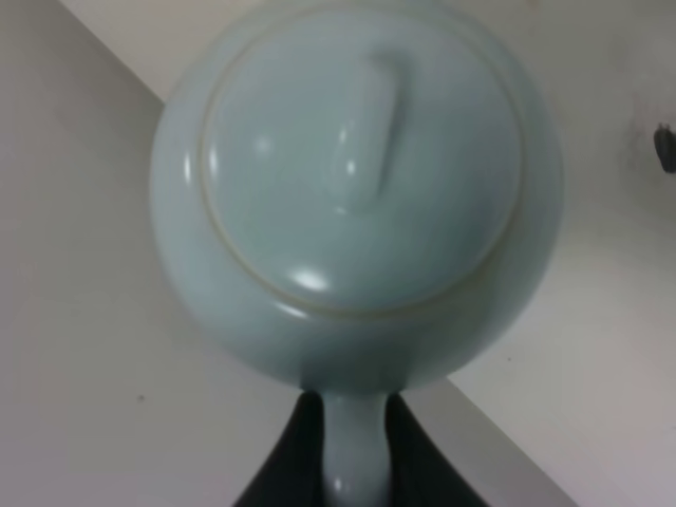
Query: camera-to-spot at x=138, y=274 minus camera-to-spot at x=314, y=467?
[A] 96.0 cm
[B] 14.5 cm
[C] 27.2 cm
[D] 51.1 cm
Result: [C] 27.2 cm
Query: camera-to-spot at x=22, y=381 minus camera-to-spot at x=641, y=59?
[A] 6.2 cm
[B] 12.4 cm
[C] 3.1 cm
Result: [B] 12.4 cm
Query: camera-to-spot at x=120, y=325 minus camera-to-spot at x=521, y=30?
[A] 17.4 cm
[B] 24.7 cm
[C] 12.3 cm
[D] 8.6 cm
Result: [C] 12.3 cm
Query: What depth does the camera see the spot at x=4, y=386 at?
[A] 10.6 cm
[B] 6.0 cm
[C] 32.5 cm
[D] 18.5 cm
Result: [C] 32.5 cm
Query: Distance from the spot at x=641, y=59 to the spot at x=314, y=467?
[A] 36.7 cm
[B] 17.5 cm
Result: [B] 17.5 cm
Query: The spot at x=138, y=274 and the spot at x=4, y=386: distance?
[A] 8.7 cm
[B] 5.0 cm
Result: [A] 8.7 cm
